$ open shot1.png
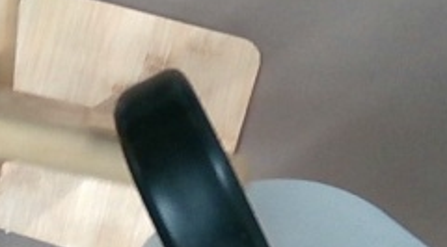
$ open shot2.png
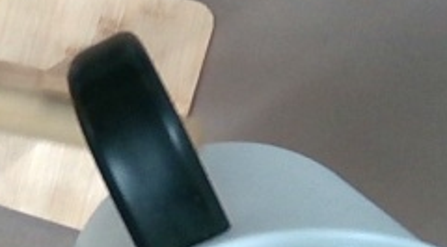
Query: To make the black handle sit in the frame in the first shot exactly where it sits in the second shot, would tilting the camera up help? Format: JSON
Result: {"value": "no"}
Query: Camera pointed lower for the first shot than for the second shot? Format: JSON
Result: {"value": "no"}
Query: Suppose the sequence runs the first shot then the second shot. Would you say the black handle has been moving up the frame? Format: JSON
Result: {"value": "yes"}
